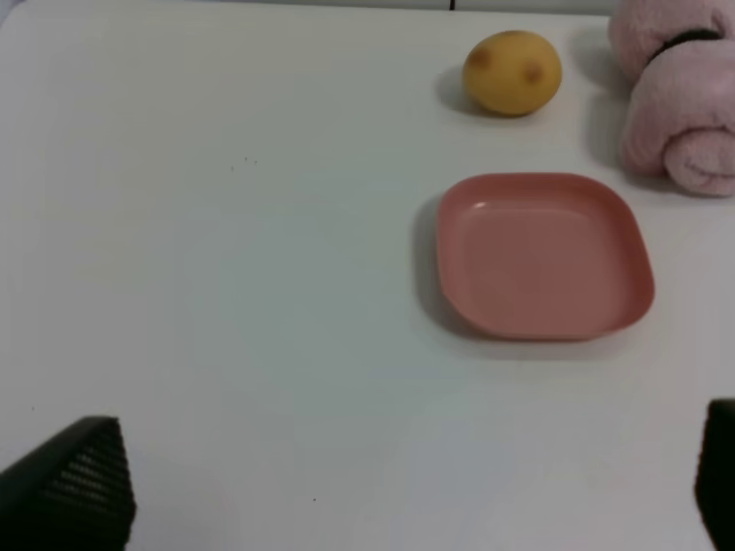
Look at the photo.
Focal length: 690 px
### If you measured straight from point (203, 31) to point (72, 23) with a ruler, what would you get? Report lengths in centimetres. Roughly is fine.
12

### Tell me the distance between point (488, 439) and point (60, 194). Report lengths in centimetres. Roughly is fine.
33

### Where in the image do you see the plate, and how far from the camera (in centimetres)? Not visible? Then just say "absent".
(541, 256), 46 cm

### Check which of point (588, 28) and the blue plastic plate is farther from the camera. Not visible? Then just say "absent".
absent

